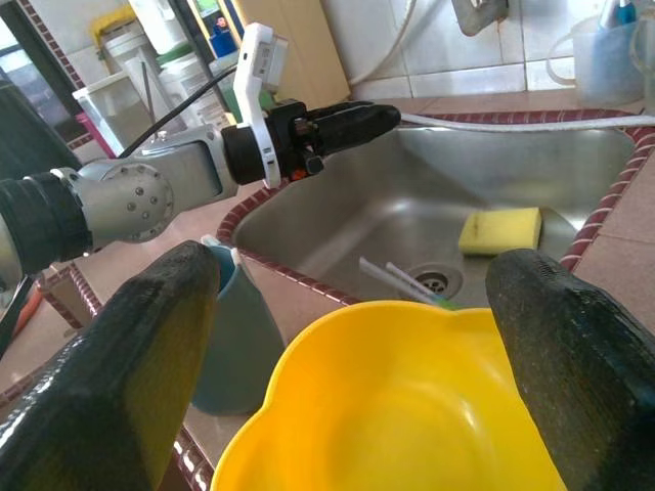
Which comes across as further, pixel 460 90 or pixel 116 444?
pixel 460 90

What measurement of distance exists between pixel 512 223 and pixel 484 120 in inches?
5.38

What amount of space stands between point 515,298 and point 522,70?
21.45 inches

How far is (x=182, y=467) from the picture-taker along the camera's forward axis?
26.1 centimetres

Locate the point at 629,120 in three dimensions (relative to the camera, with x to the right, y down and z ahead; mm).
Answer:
(284, -111, 383)

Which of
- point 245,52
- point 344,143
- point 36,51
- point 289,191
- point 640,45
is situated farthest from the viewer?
point 36,51

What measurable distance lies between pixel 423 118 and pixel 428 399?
47.7cm

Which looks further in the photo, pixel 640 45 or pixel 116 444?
pixel 640 45

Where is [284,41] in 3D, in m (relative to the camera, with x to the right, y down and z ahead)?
(-0.031, -0.140, 0.291)

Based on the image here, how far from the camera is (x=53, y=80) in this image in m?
1.01

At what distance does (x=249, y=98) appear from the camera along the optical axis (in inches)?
11.50

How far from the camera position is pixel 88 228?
25.2 cm

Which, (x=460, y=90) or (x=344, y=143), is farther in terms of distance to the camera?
(x=460, y=90)

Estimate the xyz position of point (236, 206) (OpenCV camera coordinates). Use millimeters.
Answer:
(-125, -45, 571)

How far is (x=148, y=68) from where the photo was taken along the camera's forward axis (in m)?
1.00

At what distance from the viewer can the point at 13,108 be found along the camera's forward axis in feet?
2.07

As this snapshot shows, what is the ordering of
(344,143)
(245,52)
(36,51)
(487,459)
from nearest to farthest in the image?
1. (487,459)
2. (245,52)
3. (344,143)
4. (36,51)

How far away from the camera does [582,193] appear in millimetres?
464

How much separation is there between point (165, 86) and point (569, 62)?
29.91 inches

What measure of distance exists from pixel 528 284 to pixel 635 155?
1.180 ft

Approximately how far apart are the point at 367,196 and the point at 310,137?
0.38 m

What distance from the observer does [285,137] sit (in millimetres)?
308

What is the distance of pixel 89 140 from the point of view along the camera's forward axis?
1.02 meters
